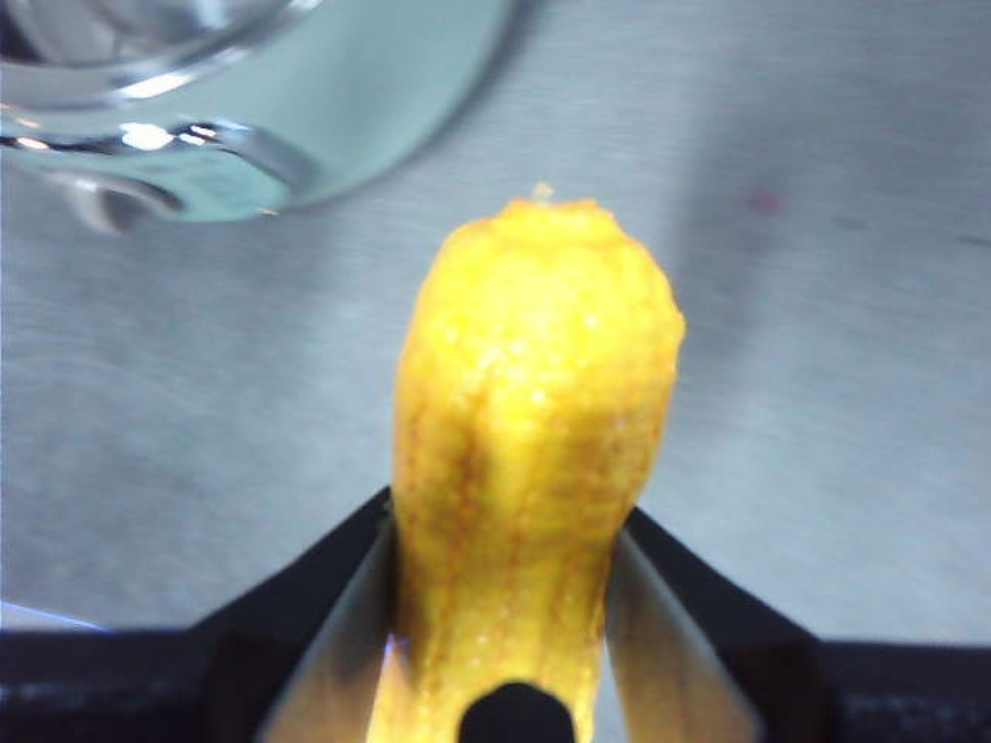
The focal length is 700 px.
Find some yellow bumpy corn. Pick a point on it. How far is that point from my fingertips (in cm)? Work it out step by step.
Where the fingertips would meet: pixel (513, 536), depth ≈ 12.3 cm
Yellow bumpy corn: pixel (538, 362), depth ≈ 9.2 cm
Ahead = object depth - fingertip depth = 9.2 - 12.3 = -3.1 cm
Right of the fingertips ≈ 0.3 cm
Down from the fingertips ≈ -3.0 cm
Total distance = sqrt(ahead^2 + right^2 + down^2) = sqrt((-3.1)^2 + 0.3^2 + (-3.0)^2) = 4.3 cm
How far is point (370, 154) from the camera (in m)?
0.272
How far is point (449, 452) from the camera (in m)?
0.096
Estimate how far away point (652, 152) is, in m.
0.311
